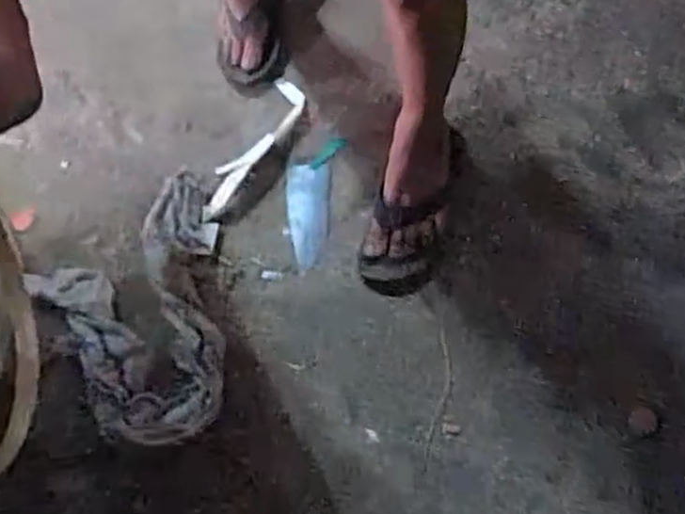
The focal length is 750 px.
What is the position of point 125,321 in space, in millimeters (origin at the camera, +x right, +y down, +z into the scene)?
(-292, 84, 1079)

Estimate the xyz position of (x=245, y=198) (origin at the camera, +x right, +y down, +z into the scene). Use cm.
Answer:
(-14.2, -8.9, 112.8)

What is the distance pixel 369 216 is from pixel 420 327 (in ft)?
0.570

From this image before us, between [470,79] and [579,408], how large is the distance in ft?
1.733

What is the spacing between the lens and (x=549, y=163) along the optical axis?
3.577 feet

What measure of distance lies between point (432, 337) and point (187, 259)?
363mm

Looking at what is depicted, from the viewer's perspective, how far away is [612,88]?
108.8 cm

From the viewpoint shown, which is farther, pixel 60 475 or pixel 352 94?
pixel 352 94

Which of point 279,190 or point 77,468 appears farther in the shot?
point 279,190

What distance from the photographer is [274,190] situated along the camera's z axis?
112.8cm

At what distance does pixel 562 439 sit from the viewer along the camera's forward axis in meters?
0.940

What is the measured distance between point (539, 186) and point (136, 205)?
0.593 metres

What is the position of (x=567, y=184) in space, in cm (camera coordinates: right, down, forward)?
(33.2, -10.6, 106.8)

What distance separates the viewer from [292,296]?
106.5 centimetres

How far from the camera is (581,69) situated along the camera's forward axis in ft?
3.596

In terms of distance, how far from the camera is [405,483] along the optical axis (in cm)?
96.3

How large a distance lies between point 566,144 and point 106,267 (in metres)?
0.699

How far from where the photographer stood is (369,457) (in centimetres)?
98.1

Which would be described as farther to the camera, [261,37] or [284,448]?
[261,37]

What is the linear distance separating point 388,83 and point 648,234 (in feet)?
1.482

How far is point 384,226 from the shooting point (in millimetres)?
1044
